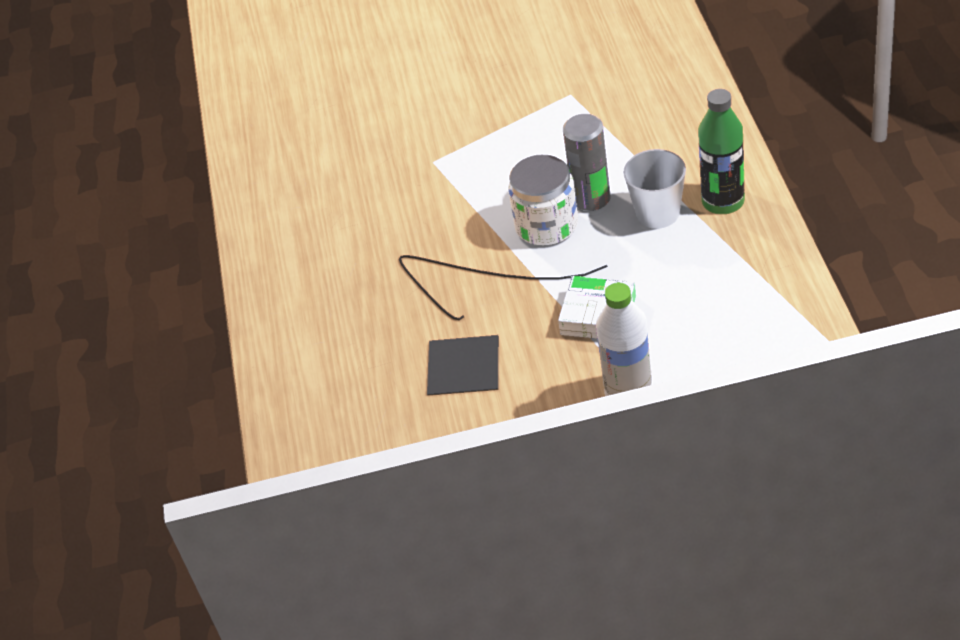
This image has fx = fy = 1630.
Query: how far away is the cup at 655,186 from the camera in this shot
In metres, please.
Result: around 2.17 metres
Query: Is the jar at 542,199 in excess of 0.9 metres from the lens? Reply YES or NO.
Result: YES
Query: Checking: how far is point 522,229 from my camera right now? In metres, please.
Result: around 2.15 metres
